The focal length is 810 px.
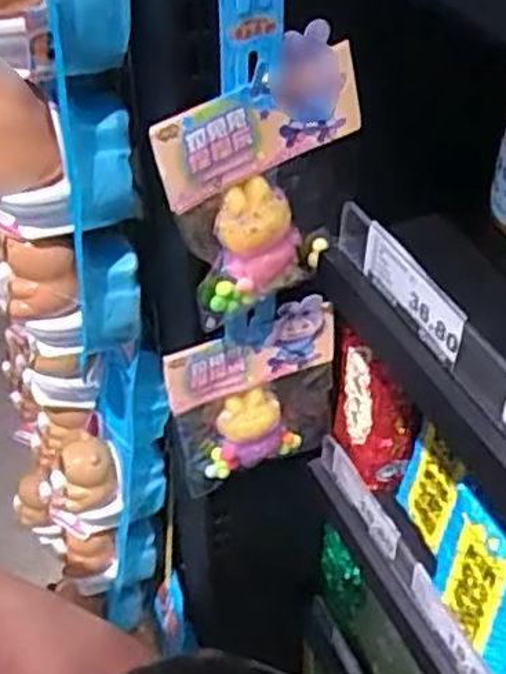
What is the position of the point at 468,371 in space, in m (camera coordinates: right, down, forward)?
(0.116, 0.018, 0.436)

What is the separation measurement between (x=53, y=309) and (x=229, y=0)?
0.253 meters

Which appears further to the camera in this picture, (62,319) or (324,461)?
(324,461)

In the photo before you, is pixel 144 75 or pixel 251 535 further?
pixel 251 535

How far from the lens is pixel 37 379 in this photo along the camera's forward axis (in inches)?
28.90

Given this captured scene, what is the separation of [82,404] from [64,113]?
0.355m

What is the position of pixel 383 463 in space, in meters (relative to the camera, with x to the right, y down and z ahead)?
(0.101, 0.097, 0.634)

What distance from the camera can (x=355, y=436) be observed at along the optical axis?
0.653 m

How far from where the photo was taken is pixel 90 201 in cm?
51.1

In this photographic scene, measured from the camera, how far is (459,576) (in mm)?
529

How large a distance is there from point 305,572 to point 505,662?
350 millimetres

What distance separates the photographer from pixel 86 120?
498mm

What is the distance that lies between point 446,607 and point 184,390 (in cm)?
22.9

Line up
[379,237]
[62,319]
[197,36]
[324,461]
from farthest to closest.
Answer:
[324,461] > [62,319] > [379,237] > [197,36]

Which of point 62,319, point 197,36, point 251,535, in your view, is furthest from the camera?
point 251,535

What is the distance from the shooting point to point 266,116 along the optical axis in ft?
1.485

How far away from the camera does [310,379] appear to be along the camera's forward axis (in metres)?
0.647

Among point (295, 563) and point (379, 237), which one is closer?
point (379, 237)

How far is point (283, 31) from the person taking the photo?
1.409 feet

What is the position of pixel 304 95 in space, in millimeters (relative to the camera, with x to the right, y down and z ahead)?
(29, -137, 454)

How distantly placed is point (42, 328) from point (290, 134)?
23.2cm

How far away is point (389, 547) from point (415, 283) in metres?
0.241

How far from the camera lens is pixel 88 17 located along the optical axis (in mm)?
448
